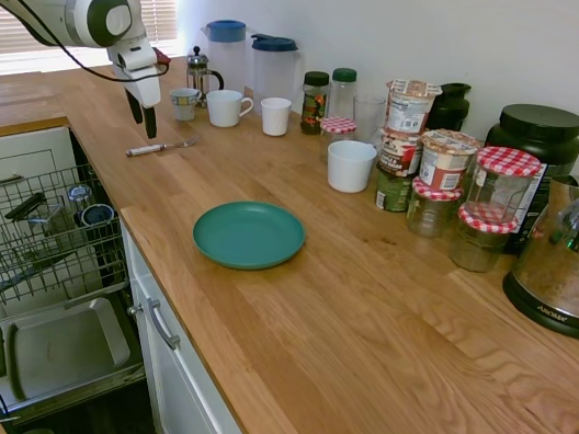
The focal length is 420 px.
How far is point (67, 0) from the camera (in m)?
0.73
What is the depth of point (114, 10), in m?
0.74
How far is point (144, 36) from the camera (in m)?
0.85
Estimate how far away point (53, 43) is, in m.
0.79
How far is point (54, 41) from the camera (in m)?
0.78
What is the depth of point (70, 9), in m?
0.72
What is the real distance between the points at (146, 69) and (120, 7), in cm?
12.2
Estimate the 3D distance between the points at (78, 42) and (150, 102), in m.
0.17
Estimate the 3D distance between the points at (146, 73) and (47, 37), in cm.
18.4
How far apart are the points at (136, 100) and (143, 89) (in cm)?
16.1
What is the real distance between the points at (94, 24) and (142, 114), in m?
0.31
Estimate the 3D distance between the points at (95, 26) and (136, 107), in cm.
28.8
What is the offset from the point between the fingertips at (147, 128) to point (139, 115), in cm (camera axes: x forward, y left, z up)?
1.6, 2.2, 3.5
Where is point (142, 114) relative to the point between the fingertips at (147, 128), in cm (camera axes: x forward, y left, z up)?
1.7, 1.7, 3.8
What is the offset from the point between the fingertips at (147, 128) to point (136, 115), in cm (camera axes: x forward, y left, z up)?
1.2, 2.9, 3.4
